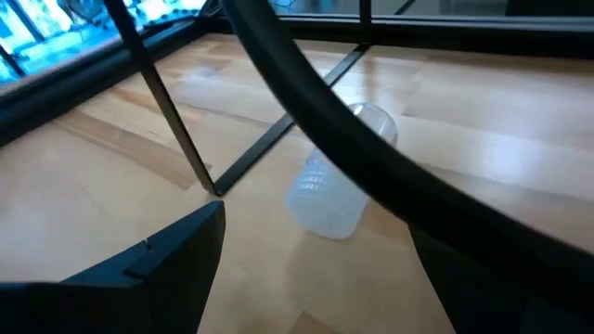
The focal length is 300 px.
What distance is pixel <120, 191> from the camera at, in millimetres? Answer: About 189 millimetres
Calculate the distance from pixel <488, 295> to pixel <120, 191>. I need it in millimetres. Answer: About 197 millimetres
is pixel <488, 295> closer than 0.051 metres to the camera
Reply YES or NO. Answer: NO
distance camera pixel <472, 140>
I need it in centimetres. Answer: About 16.3 centimetres
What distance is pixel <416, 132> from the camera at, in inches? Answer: About 7.0 inches
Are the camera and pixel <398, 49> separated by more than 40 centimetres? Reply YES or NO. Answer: NO
